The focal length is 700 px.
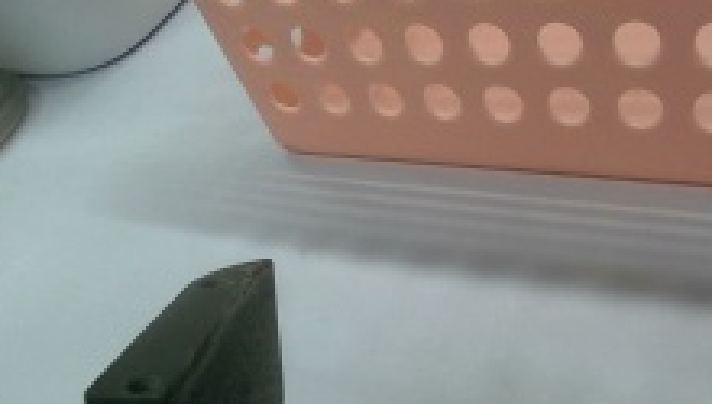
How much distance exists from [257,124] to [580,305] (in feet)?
0.408

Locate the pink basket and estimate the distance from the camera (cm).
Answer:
[678,27], 12.4 cm

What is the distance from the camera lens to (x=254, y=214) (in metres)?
0.194

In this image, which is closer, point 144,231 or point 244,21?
point 244,21

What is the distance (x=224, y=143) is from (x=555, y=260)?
4.56 inches

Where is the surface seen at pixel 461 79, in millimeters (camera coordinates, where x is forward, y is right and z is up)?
(157, 24, 27)

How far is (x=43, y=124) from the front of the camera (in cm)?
26.9

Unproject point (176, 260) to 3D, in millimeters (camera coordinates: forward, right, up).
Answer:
(190, -46, -16)

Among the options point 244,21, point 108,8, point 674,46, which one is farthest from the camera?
point 108,8

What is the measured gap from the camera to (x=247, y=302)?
0.290 feet

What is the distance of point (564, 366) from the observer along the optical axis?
0.129 m

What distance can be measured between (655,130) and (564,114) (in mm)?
20

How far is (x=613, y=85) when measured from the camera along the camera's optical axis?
5.49 inches

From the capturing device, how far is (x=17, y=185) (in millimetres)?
243

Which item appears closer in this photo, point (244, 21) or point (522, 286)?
point (522, 286)

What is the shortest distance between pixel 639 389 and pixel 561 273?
0.107 feet

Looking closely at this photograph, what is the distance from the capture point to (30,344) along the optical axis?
183 mm

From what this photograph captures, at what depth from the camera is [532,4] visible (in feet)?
0.442
